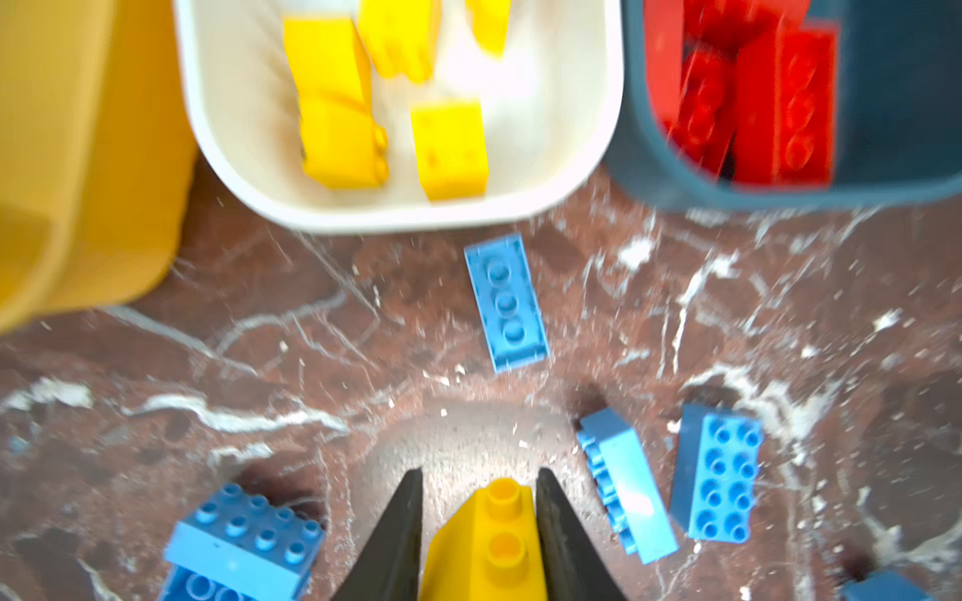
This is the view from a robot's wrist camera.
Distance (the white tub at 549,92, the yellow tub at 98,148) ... 20 cm.
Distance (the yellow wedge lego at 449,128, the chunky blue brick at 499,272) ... 7 cm.
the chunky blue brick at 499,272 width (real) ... 3 cm.
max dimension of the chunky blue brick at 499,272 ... 7 cm.
